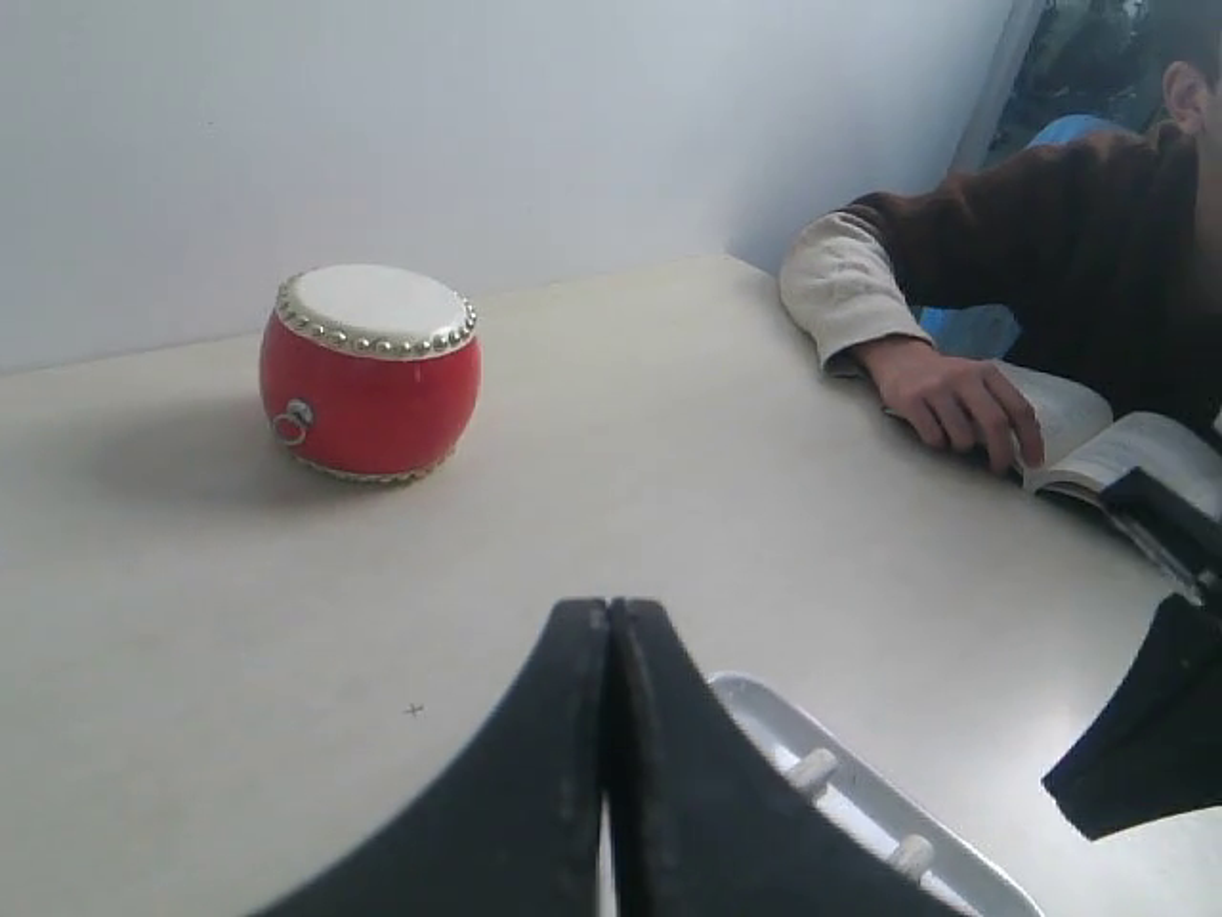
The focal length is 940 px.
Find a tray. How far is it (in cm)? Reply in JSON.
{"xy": [850, 793], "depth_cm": 45.5}
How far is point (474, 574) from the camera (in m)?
0.540
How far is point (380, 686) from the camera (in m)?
0.456
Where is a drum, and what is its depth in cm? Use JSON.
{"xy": [371, 348], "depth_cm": 53.3}
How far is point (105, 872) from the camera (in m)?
0.354
